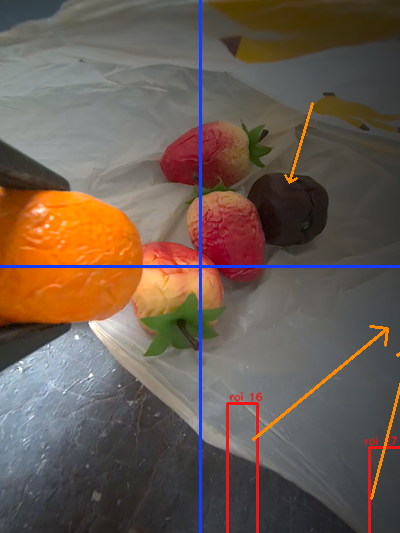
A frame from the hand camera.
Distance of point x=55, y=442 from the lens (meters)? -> 0.165
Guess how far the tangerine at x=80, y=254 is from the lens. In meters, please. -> 0.074
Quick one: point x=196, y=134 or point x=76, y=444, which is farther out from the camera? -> point x=196, y=134
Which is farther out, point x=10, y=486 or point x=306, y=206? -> point x=306, y=206
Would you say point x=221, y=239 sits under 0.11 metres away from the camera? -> nope
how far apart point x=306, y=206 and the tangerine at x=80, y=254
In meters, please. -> 0.189
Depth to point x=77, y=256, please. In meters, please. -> 0.074
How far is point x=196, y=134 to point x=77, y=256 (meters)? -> 0.213
